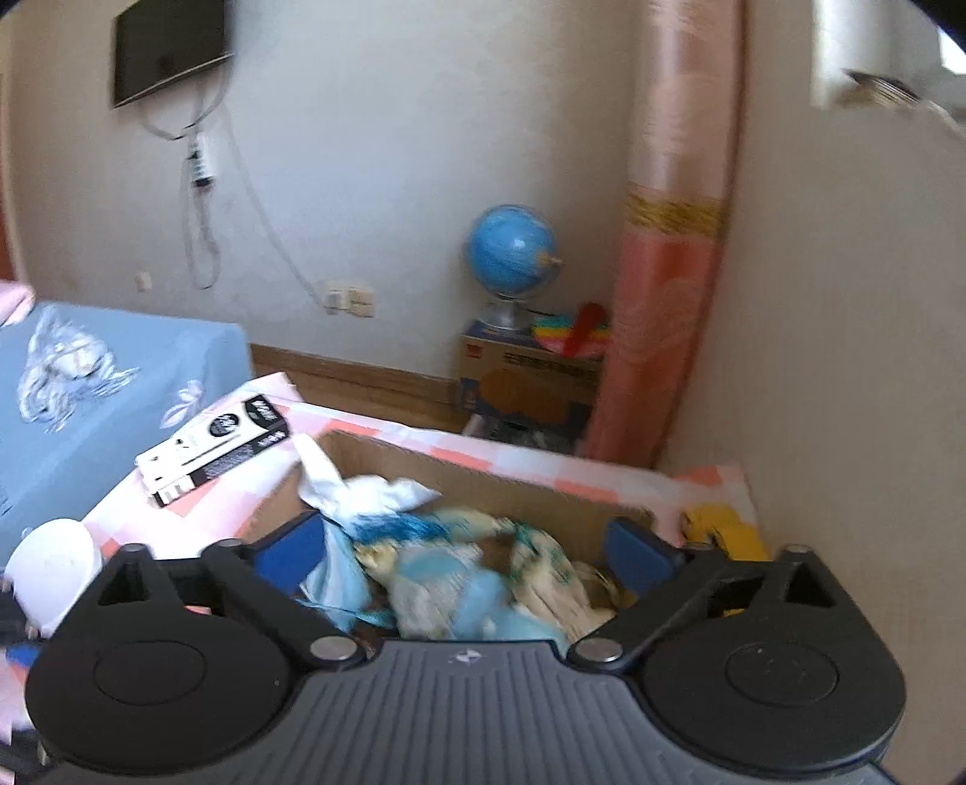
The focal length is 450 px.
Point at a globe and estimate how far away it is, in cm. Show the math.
Position in the image: (511, 249)
Endpoints: (476, 277), (556, 255)
Size in pixels = √((556 - 476)² + (277 - 255)²) = 83 px
Physical size ≈ 18.2 cm
Depth = focal length · physical size / size in pixels = 450 · 18.2 / 83 = 98.7 cm
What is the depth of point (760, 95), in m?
0.386
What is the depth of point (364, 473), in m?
0.319
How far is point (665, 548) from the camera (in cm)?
9.8
